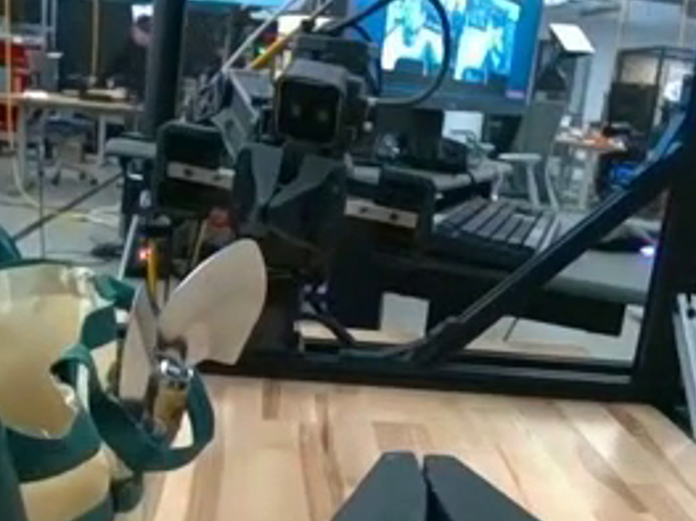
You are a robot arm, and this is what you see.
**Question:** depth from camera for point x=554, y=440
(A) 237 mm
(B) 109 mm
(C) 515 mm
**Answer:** C

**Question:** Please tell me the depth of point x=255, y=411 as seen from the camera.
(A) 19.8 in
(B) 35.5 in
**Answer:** A

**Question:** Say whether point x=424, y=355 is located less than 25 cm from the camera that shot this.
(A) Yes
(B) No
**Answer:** B

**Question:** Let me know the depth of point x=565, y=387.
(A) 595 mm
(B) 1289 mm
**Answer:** A

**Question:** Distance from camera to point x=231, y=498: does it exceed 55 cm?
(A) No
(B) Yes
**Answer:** A

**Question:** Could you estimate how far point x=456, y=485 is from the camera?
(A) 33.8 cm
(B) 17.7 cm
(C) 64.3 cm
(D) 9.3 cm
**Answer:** D

